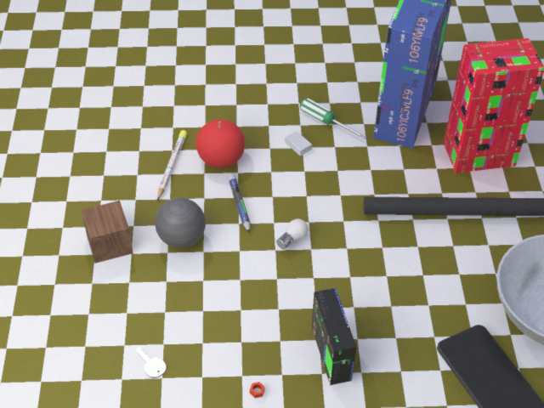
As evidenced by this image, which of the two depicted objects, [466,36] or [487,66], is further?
[466,36]

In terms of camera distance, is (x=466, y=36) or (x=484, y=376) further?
(x=466, y=36)

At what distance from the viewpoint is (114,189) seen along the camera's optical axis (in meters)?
1.322

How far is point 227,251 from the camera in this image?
1.251 m

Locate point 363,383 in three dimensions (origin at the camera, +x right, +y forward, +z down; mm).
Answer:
(109, 1119, 214)

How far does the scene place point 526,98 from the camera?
1258mm

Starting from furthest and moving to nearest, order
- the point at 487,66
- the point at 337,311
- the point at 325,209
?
1. the point at 325,209
2. the point at 487,66
3. the point at 337,311

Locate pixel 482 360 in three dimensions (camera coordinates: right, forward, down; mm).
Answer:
(254, 1133, 189)

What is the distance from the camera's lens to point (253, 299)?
1.199 meters

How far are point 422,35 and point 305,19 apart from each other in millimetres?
390

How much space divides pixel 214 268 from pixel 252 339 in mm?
122

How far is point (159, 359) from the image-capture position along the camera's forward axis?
113.4cm

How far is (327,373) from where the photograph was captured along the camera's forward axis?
3.668 ft

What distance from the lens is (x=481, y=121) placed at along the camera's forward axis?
1.276m

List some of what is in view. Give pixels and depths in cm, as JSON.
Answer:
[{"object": "ball", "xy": [180, 223], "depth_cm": 120.5}]

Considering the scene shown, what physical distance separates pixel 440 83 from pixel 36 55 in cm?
64.7

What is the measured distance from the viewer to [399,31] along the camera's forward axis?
1238 mm

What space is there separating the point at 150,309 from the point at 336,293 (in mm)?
242
